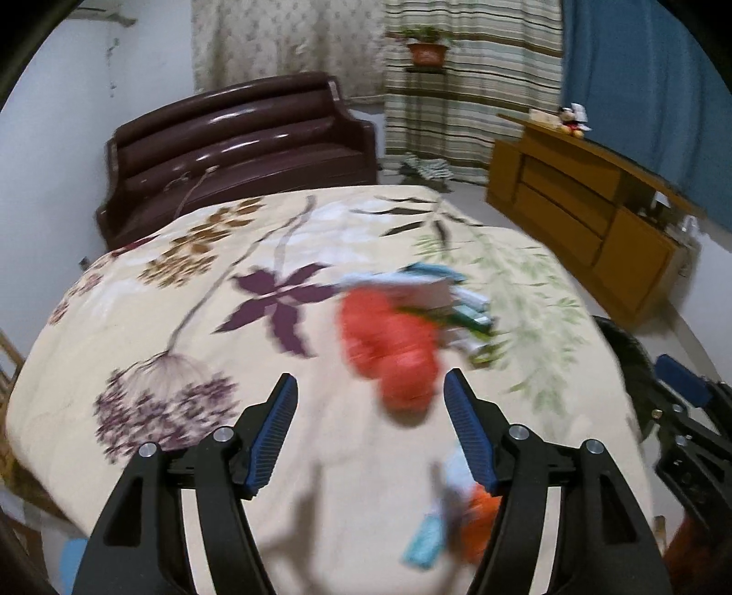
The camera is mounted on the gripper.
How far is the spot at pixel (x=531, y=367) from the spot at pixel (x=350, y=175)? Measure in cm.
approx 179.0 centimetres
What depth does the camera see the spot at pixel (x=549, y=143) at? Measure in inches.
It's about 40.9 inches away.
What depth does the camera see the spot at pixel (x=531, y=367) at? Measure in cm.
It's about 19.5 centimetres away.
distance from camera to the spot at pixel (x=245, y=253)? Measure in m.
About 0.318 metres.
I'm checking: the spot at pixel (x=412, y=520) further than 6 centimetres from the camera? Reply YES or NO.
YES.
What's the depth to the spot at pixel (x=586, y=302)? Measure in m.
Somewhere near 1.062 metres.
